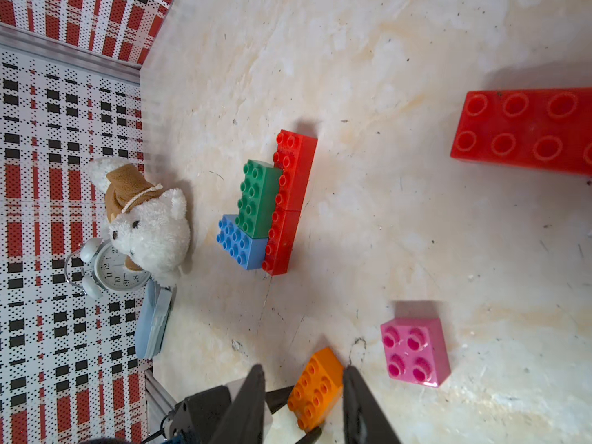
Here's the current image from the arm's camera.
what depth is the loose red brick at
Answer in inches. Round it. Format: JSON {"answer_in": 5}
Is the pink square's width under 0.7 inches? Format: JSON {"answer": false}
Depth estimate for the pink square, please. Answer in inches. Round it. Format: JSON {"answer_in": 6}
